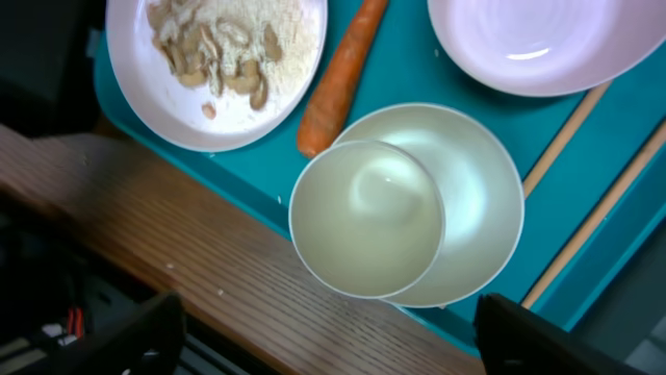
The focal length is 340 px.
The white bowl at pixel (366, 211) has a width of 8 centimetres.
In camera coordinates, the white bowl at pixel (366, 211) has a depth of 19 centimetres.
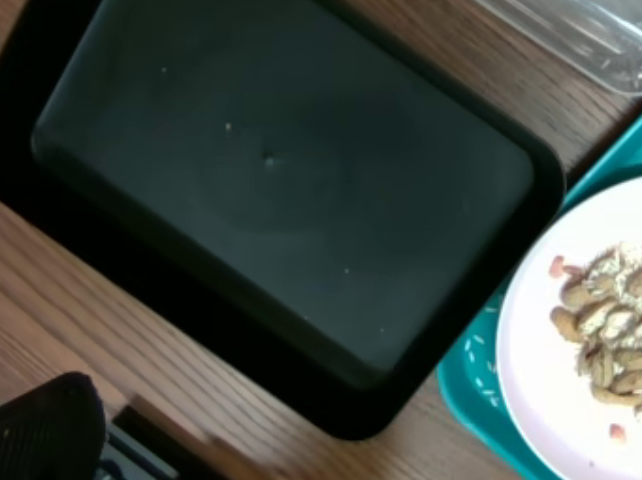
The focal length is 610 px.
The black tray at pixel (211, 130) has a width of 19 centimetres.
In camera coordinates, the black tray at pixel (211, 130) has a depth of 34 centimetres.
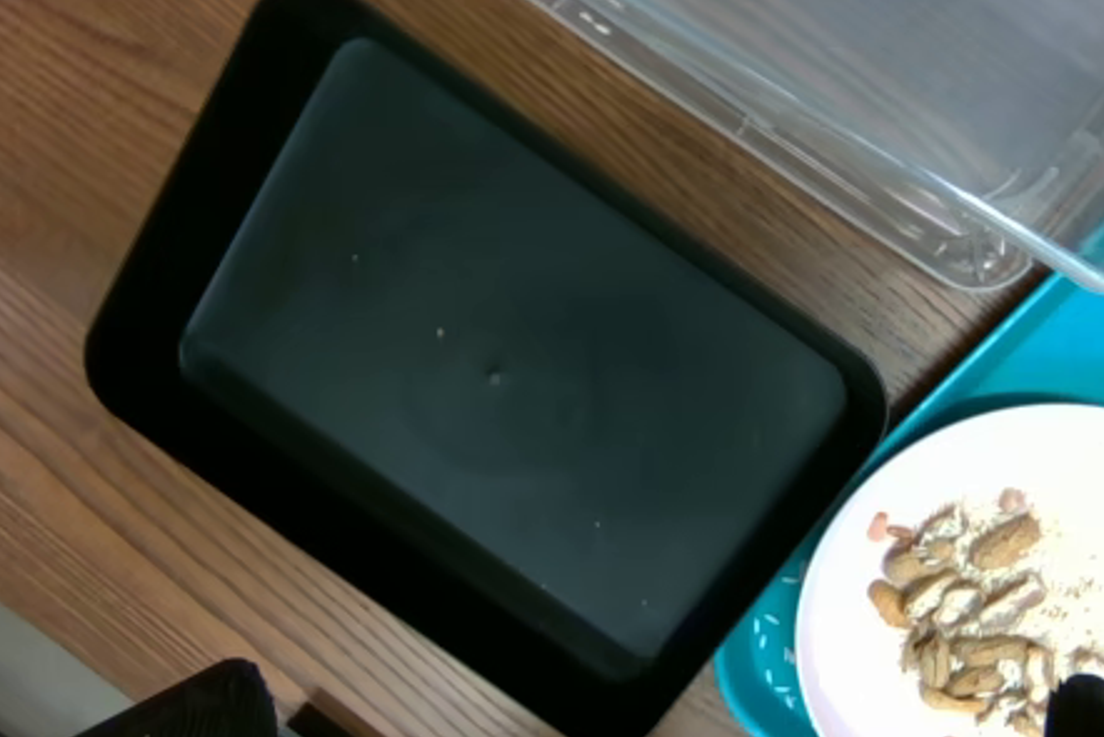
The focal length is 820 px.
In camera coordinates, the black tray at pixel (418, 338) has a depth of 34 centimetres.
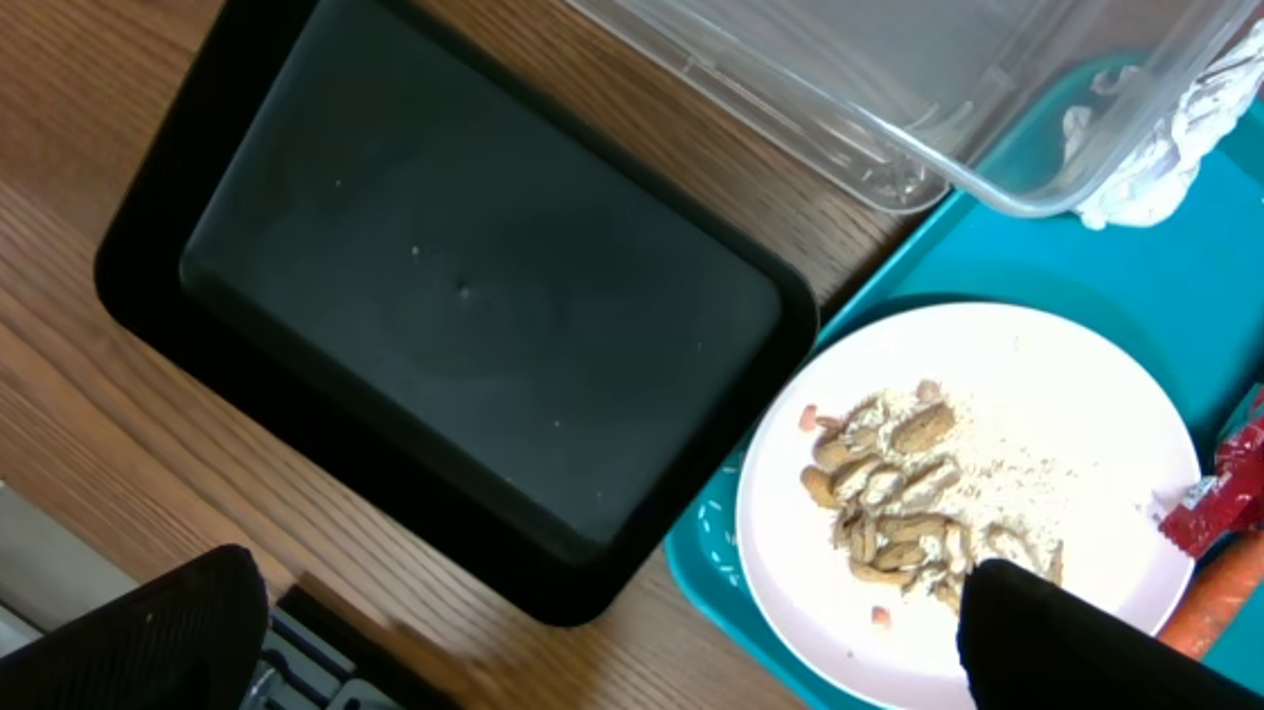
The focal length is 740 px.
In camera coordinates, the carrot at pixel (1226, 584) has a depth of 30 centimetres.
